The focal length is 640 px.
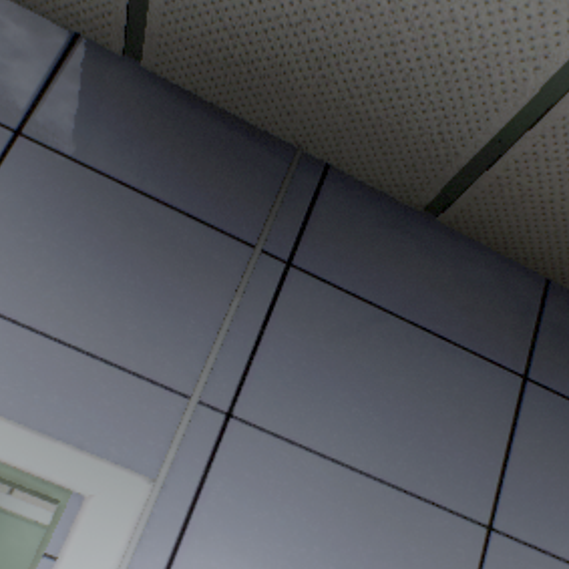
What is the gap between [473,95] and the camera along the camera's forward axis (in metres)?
1.70

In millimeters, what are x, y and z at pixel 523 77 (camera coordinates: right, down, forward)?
(550, -459, 1618)

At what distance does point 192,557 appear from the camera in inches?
58.5

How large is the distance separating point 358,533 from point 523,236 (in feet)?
3.42

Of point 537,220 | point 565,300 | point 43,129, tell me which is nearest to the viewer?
point 43,129

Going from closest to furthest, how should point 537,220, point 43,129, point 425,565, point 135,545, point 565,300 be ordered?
point 135,545
point 425,565
point 43,129
point 537,220
point 565,300

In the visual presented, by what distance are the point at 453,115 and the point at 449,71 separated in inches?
5.2

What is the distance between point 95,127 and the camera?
6.19ft

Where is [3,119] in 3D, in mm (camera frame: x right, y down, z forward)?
(-760, -425, 1809)

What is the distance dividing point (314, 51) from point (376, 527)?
49.0 inches

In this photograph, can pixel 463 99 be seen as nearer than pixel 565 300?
Yes

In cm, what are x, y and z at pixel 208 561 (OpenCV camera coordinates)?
(-19, 69, 149)

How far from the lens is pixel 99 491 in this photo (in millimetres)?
1473

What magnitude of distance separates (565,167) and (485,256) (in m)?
0.41

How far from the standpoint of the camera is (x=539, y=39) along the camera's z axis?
5.02 ft

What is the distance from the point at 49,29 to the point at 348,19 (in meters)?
0.89

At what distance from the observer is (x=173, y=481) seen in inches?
61.0

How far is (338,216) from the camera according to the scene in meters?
2.02

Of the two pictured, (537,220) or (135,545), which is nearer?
(135,545)

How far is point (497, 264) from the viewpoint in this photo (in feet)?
6.99

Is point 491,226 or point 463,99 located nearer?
point 463,99

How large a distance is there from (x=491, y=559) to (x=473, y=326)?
696 mm

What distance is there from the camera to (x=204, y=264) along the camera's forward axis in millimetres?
1817
